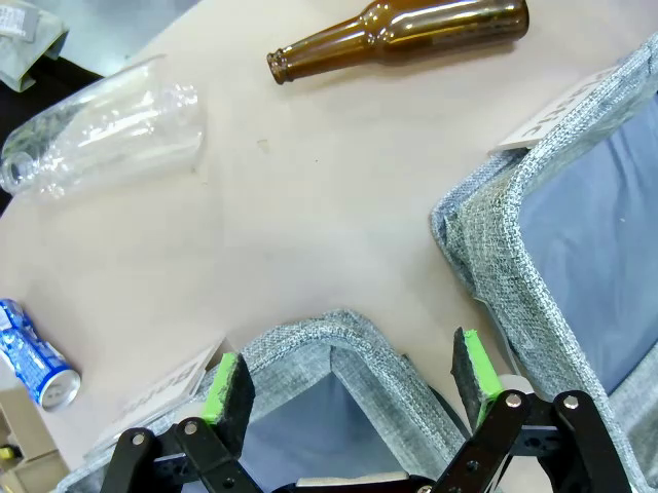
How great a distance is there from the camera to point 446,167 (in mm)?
247

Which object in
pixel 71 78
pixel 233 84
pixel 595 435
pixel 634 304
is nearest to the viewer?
pixel 595 435

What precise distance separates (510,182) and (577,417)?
0.09m

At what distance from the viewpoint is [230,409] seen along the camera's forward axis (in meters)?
0.11

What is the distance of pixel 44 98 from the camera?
1.356 ft

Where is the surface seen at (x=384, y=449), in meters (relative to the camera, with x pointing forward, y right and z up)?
(0.231, 0.038, -0.136)

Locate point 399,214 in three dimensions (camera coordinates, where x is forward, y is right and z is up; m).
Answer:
(0.250, 0.048, 0.026)

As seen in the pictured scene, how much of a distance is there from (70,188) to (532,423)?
394mm

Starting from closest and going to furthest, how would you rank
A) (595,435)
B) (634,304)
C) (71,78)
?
(595,435) < (634,304) < (71,78)

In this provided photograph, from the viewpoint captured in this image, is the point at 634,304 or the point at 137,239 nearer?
the point at 634,304

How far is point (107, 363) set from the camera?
28.1cm

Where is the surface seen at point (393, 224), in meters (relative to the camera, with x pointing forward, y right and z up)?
(0.250, 0.043, 0.019)

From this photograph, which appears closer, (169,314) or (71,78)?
(169,314)

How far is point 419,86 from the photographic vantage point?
25.4 centimetres

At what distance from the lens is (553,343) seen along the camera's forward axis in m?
0.13

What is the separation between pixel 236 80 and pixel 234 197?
102 millimetres

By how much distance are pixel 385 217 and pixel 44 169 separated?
0.31 meters

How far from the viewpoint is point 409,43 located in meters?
0.22

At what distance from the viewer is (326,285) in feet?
0.83

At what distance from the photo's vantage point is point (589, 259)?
8.60 inches

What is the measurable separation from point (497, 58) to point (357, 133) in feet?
0.43

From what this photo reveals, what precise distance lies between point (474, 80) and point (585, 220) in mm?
132
